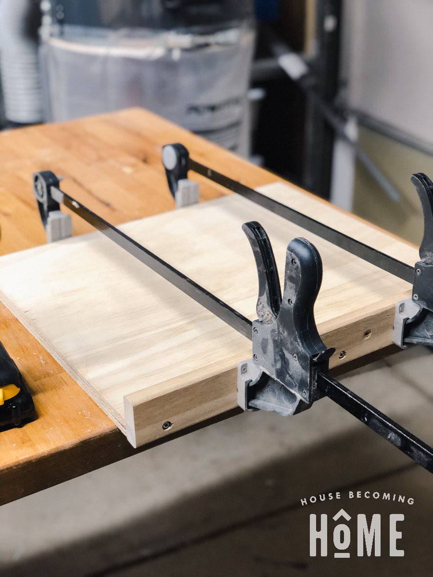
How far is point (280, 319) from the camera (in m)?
0.582
